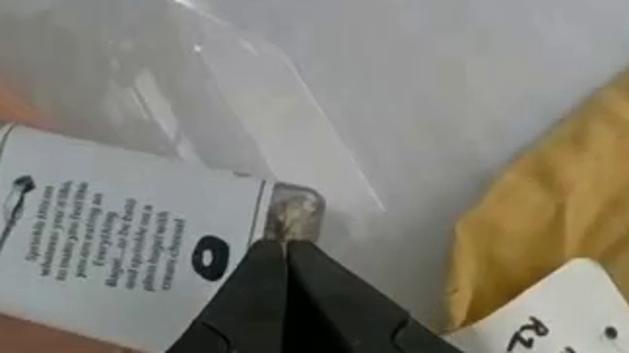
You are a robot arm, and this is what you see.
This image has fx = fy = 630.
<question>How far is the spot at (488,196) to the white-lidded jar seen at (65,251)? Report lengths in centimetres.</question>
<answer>Roughly 10.2 centimetres in a straight line.</answer>
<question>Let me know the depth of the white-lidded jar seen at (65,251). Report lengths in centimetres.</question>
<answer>Depth: 12.9 centimetres.</answer>
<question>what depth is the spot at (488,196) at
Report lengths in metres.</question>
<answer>Estimated at 0.163 metres.</answer>
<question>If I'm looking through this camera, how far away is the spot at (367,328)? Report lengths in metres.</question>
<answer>Estimated at 0.074 metres.</answer>
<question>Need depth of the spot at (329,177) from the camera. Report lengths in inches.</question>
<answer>The spot at (329,177) sits about 6.9 inches away.</answer>
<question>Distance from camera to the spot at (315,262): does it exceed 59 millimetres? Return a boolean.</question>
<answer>true</answer>
